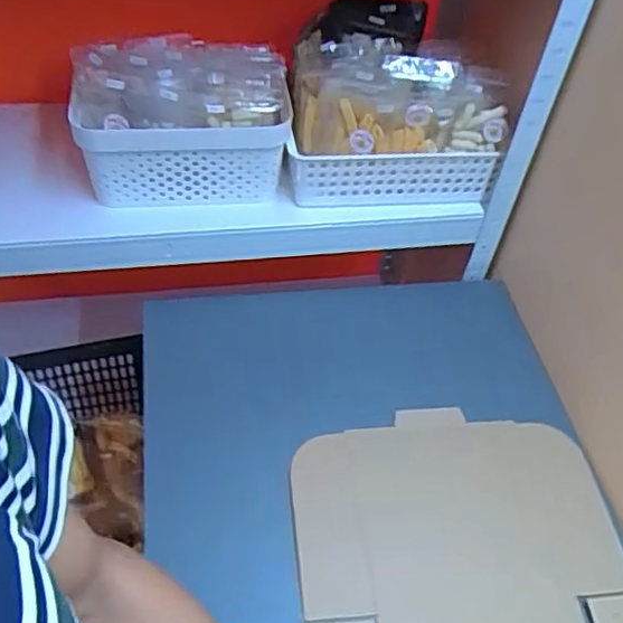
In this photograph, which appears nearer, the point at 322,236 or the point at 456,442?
the point at 456,442

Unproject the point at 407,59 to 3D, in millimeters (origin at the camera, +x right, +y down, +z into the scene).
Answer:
(118, -310, 819)

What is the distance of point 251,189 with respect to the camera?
2.773ft

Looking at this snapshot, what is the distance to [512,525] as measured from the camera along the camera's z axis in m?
0.72

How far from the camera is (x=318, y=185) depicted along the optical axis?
0.84m

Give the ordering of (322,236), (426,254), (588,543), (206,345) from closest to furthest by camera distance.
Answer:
(588,543) → (322,236) → (206,345) → (426,254)

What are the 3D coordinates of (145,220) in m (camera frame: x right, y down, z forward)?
(-0.205, -0.112, 0.828)

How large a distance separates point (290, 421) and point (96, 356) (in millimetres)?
302

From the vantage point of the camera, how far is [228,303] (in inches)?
36.73

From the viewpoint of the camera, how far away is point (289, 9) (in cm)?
99.2

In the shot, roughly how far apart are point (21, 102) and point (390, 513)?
735mm

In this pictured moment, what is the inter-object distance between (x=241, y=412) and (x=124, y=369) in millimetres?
194

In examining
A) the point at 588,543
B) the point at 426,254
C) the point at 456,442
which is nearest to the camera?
the point at 588,543

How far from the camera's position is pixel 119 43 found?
777 mm

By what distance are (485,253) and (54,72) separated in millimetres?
629

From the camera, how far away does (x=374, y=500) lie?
74.0cm

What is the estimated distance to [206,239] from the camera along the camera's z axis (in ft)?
2.76

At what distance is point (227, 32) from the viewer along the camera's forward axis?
1021mm

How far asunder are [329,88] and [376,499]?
1.604 ft

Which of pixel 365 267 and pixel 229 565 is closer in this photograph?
pixel 229 565

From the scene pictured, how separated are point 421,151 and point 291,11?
13.37 inches

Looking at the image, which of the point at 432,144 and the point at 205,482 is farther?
the point at 205,482

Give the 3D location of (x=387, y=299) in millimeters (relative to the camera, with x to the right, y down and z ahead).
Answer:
(109, -18, 957)
